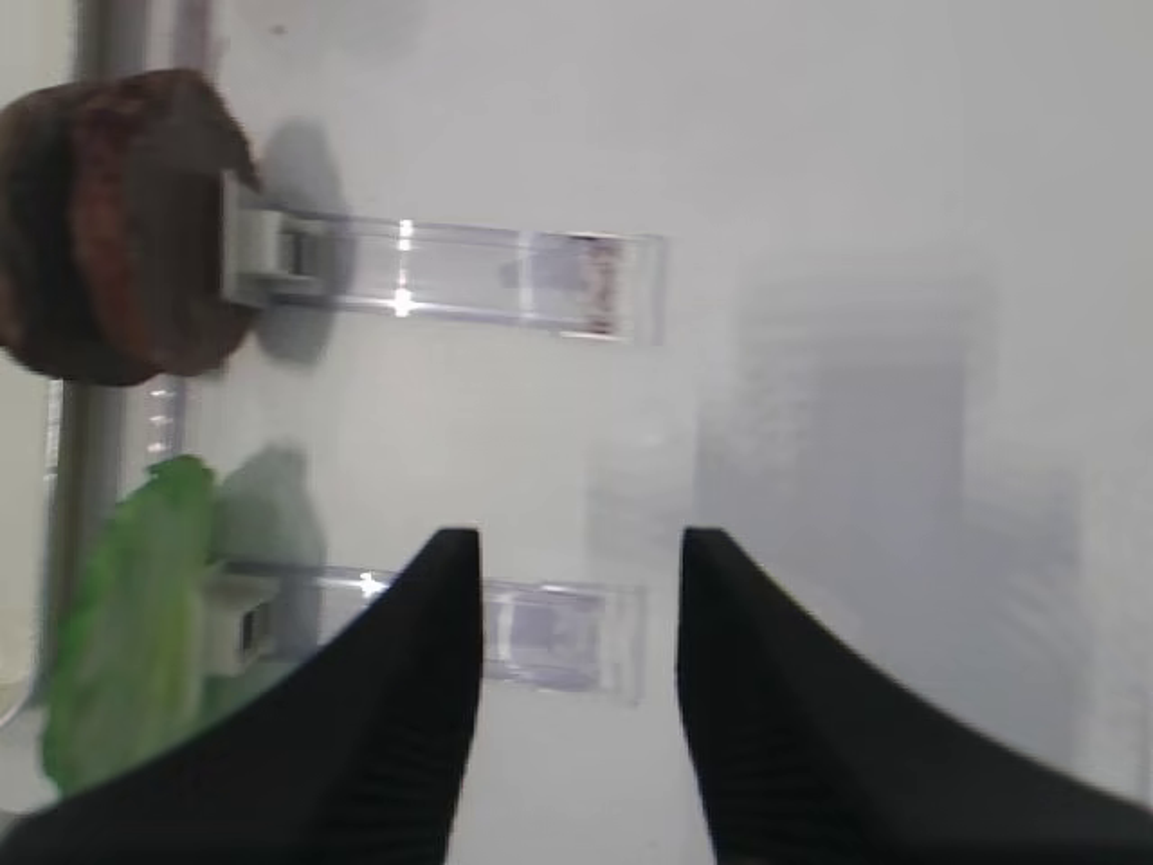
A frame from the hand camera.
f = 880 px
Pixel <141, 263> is 0.084 m above the work surface.
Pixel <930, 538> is 0.000 m above the work surface.
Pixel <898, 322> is 0.000 m above the work surface.
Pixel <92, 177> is 0.094 m above the work surface.
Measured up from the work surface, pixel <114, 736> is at 0.079 m.
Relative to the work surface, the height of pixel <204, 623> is 0.043 m.
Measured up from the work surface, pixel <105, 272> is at 0.089 m.
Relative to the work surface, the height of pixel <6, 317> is 0.082 m.
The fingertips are 0.187 m off the work surface.
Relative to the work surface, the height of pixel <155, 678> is 0.059 m.
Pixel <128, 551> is 0.076 m above the work surface.
